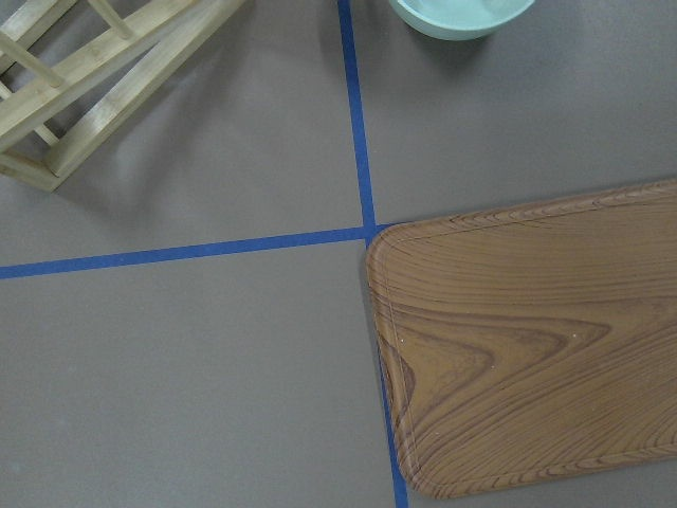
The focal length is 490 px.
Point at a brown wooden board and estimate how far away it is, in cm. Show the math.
Pixel: (527, 318)
Edge pixels: (518, 206), (562, 476)
Size in the image = sqrt((562 - 518)^2 + (476 - 206)^2) = 274 px
Actual size ≈ 21.4 cm
Distance from the camera = focal length * actual size / size in the image = 490 * 21.4 / 274 = 38.3 cm
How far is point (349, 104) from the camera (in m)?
0.411
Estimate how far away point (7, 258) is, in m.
0.402
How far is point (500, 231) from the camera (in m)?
0.393
